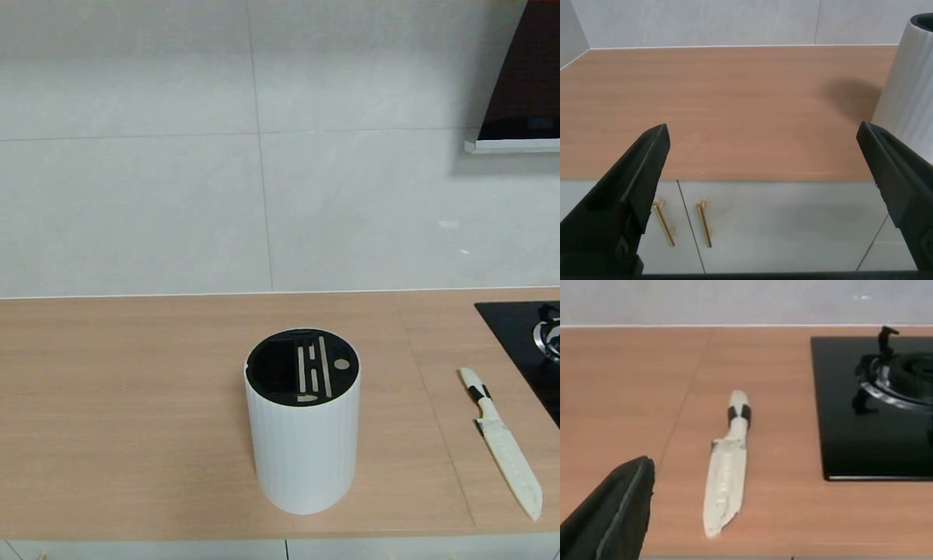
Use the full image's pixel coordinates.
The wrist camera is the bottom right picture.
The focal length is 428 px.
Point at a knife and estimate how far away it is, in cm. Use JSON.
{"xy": [726, 482], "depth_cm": 48.7}
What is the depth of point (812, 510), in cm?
47.3
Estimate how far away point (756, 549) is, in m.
0.445
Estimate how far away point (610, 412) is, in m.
0.623
